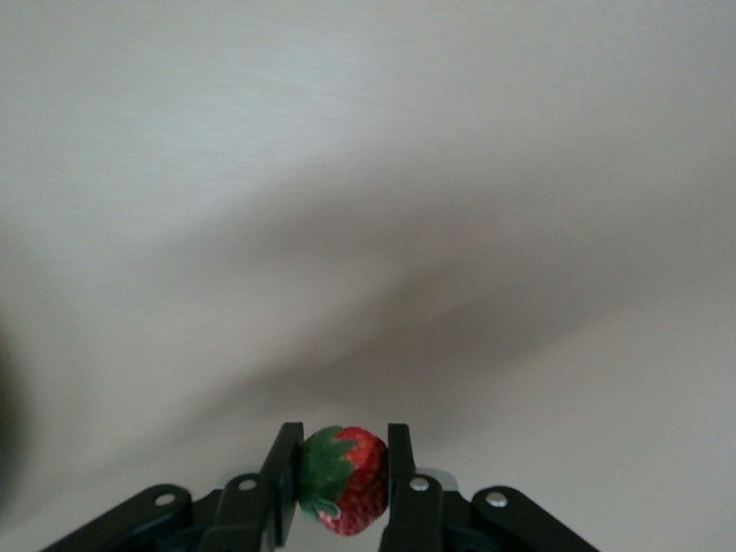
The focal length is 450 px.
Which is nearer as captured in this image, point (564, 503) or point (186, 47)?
point (186, 47)

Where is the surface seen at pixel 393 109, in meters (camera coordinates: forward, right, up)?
(0.187, 0.009, 0.072)

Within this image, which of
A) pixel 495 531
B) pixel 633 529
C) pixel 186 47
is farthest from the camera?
pixel 633 529

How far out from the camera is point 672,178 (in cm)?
20.7

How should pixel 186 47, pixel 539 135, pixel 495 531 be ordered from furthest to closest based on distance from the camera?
pixel 539 135, pixel 186 47, pixel 495 531

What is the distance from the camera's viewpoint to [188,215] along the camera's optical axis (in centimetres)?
18.7

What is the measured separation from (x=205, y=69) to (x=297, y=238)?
76mm

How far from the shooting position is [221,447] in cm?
21.2

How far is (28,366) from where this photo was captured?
0.193 metres

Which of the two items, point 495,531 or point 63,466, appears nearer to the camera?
point 495,531

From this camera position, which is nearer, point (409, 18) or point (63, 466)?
point (409, 18)

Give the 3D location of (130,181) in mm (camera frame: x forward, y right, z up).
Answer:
(182, -99, 41)

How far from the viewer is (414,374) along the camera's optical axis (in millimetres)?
214

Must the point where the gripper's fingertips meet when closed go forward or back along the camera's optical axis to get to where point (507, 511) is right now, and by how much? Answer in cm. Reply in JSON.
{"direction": "back", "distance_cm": 6.0}

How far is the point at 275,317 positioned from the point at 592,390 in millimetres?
164

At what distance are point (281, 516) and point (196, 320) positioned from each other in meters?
0.102

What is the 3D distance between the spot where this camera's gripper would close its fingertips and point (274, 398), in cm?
5.8

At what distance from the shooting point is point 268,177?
0.188 m

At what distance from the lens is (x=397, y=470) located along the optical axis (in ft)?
0.418

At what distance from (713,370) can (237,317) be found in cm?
24.5

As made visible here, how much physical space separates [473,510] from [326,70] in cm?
16.5

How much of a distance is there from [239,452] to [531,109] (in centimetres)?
20.7

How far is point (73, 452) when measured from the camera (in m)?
0.204

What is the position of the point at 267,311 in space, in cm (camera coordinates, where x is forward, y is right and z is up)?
(20.0, -4.7, -1.3)

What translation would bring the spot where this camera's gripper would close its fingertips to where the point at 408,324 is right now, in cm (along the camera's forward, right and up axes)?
(4.4, 2.8, 4.2)

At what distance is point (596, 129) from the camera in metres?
0.198

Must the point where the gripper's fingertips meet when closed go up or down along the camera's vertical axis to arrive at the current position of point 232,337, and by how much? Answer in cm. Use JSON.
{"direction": "up", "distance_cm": 3.7}
